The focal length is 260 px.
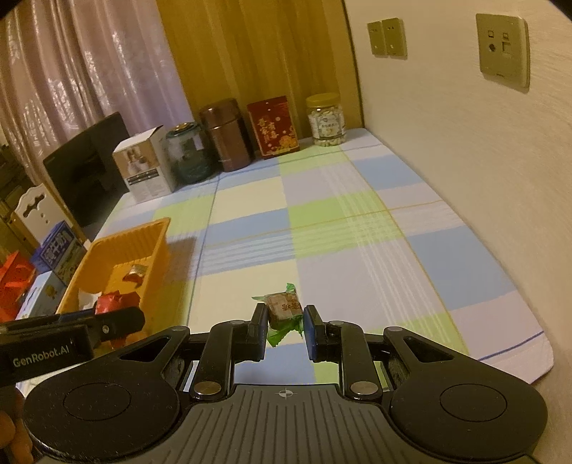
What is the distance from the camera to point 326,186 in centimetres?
55.1

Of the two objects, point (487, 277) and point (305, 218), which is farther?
point (305, 218)

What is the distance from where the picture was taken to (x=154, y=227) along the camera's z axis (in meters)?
0.48

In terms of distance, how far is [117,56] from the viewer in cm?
107.0

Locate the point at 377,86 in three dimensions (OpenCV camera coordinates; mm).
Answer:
(241, -418, 571)

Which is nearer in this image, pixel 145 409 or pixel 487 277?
pixel 145 409

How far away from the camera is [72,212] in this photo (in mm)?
906

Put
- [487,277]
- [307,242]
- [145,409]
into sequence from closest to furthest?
[145,409], [487,277], [307,242]

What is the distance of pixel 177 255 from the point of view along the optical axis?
0.50 metres

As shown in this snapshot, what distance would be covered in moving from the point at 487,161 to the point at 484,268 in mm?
154

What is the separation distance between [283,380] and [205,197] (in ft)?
1.67

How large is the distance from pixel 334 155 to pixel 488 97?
45.1 cm

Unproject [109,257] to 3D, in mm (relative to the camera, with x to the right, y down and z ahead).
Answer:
(-387, 22, 500)

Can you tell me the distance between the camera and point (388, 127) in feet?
1.97

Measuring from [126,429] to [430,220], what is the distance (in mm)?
471

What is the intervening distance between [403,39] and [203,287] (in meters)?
0.59

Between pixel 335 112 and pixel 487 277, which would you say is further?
pixel 335 112

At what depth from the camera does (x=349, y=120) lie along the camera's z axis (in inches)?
29.75

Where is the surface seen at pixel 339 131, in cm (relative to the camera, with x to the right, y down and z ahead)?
(14.9, -32.0, 67.6)

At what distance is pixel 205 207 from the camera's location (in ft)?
2.00

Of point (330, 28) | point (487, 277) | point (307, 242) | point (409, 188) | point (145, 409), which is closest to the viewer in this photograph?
point (145, 409)

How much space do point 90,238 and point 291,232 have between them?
1.06m

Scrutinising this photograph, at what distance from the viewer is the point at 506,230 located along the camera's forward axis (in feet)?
0.91
